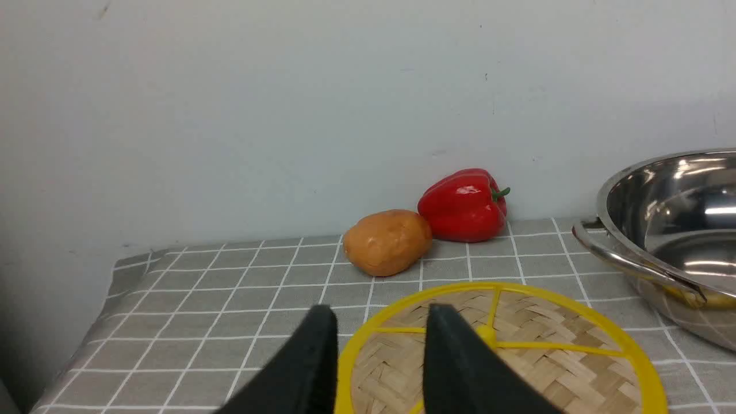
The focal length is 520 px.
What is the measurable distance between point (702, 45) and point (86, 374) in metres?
0.63

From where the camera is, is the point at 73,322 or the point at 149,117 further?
the point at 73,322

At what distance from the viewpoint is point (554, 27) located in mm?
506

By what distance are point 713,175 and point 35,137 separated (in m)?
0.72

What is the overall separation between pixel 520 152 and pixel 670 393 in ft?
0.94

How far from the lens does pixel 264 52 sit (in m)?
0.53

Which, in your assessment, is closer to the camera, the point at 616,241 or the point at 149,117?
the point at 616,241

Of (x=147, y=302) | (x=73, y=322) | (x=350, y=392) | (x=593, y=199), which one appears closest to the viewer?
(x=350, y=392)

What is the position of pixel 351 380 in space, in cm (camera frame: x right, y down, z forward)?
(-1.4, 11.8, 36.5)

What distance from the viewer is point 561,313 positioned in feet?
1.31

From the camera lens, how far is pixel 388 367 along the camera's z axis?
1.193 ft

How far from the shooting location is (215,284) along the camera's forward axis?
536mm

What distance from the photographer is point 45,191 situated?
0.62 meters

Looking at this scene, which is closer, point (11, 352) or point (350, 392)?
point (350, 392)

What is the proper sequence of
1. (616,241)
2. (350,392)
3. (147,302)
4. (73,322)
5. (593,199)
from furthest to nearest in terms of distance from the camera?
(73,322), (593,199), (147,302), (616,241), (350,392)

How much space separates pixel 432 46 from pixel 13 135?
1.565 ft

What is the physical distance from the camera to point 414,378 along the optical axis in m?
0.35

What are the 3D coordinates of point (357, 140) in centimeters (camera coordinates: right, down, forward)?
(-1.5, -8.0, 56.9)

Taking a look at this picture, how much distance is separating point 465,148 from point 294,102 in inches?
7.50

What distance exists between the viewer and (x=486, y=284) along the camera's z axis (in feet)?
1.48

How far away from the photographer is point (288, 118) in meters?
0.56

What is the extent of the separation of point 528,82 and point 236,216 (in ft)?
1.19

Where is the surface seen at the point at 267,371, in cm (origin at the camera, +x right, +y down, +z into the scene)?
(-1.7, 2.6, 8.5)
